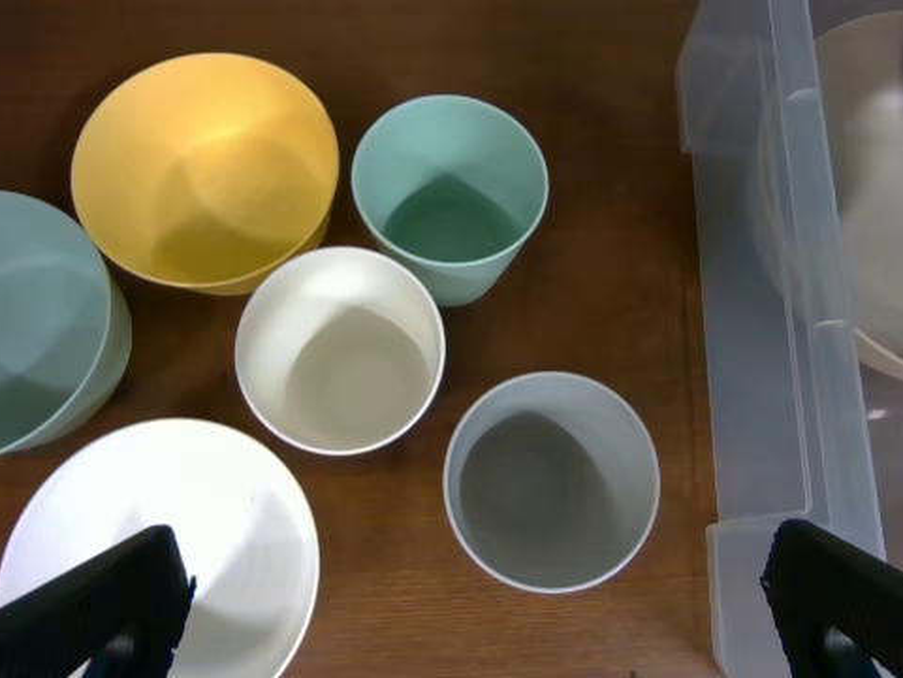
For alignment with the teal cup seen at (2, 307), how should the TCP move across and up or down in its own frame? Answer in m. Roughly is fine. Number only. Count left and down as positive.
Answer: 0.24, 0.04
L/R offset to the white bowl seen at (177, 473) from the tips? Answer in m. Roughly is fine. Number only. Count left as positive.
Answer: 0.14
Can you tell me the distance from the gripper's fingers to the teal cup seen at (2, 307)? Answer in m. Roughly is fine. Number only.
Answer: 0.31
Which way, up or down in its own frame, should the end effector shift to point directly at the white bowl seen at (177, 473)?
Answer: down
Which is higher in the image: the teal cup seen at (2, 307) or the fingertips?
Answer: the teal cup seen at (2, 307)
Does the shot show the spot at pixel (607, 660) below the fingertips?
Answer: yes
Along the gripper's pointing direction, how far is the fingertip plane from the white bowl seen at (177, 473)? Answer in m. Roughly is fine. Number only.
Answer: 0.14
